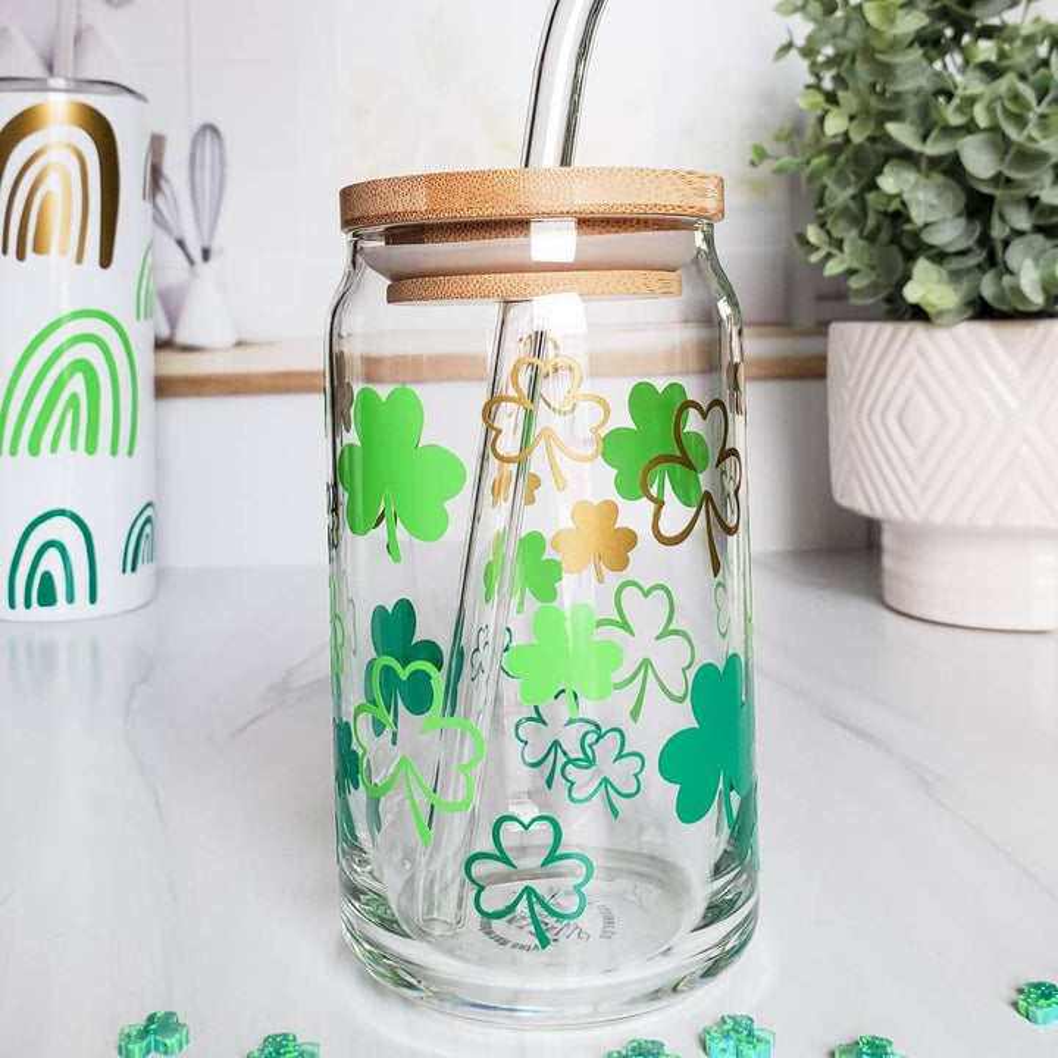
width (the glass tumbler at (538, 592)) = 74 millimetres
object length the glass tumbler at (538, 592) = 152 millimetres
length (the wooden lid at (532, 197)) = 65 millimetres
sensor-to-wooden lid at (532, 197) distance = 359 millimetres
